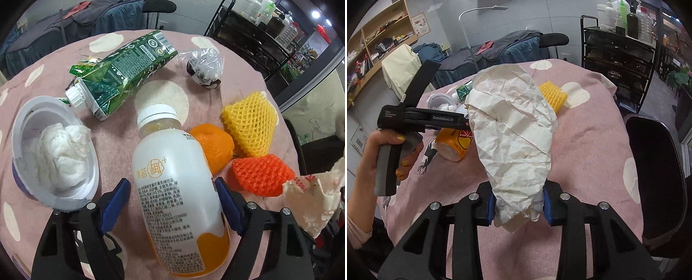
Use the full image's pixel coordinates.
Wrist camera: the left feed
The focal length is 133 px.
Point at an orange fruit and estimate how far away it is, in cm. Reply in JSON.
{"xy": [216, 146], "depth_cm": 13.1}
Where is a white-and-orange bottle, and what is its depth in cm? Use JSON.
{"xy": [174, 194], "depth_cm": 7.2}
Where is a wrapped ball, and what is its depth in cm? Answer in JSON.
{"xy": [205, 64], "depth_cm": 13.0}
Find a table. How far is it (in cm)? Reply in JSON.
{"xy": [115, 143], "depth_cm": 12.7}
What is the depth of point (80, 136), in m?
0.090
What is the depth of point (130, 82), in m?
0.106
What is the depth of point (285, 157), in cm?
17.4
